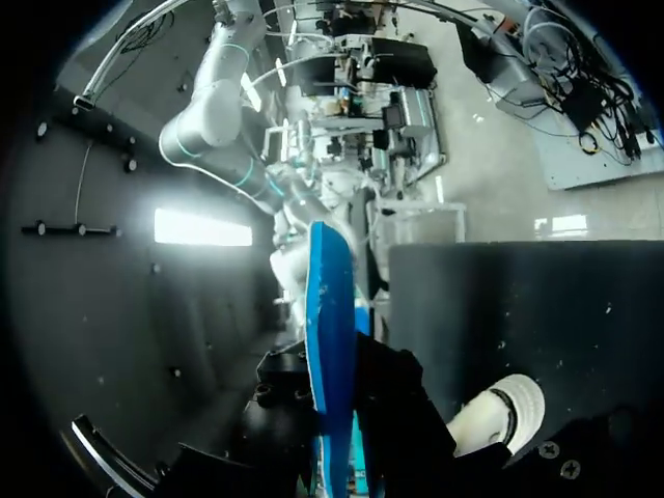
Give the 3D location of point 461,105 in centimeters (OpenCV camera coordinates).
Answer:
(84.7, -102.3, 106.4)

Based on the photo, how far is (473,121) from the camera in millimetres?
992

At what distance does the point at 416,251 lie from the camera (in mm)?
472

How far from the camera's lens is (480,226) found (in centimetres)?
113.4

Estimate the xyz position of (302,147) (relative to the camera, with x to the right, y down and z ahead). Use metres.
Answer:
(-0.278, -0.849, 1.586)

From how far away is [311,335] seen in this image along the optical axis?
0.218ft

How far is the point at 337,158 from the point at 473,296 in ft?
12.168

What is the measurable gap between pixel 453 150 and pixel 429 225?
730mm

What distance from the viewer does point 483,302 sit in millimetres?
223

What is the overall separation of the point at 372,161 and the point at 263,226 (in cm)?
275.8

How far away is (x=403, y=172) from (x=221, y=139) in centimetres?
241.5

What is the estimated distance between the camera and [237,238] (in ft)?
9.685

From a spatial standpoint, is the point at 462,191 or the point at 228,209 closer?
the point at 462,191

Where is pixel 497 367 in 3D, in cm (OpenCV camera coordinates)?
(18.3, 13.0, 17.6)

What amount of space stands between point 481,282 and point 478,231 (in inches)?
46.49

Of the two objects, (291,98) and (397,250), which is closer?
(397,250)

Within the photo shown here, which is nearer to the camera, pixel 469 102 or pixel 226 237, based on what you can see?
pixel 469 102

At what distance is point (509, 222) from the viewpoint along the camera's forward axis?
85.1 cm

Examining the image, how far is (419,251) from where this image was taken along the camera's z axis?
17.77 inches

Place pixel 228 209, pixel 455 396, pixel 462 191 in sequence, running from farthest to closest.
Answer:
pixel 228 209 → pixel 462 191 → pixel 455 396

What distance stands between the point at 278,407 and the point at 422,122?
1.918 metres

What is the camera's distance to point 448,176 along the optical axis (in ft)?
4.813

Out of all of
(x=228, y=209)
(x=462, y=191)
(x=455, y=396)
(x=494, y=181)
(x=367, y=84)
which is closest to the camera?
(x=455, y=396)
